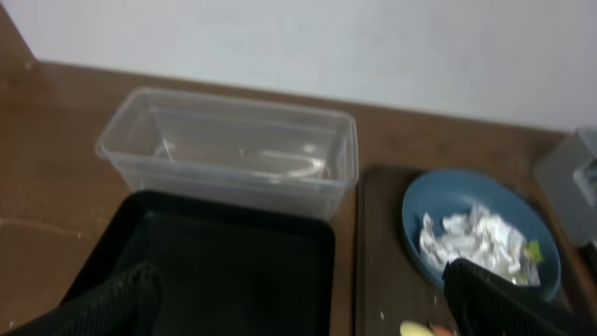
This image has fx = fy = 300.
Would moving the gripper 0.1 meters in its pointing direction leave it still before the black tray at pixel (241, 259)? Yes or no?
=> yes
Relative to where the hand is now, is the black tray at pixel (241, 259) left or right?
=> left
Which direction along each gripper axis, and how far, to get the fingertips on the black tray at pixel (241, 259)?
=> left by 0.075 meters, down by 0.201 meters and forward by 0.224 meters
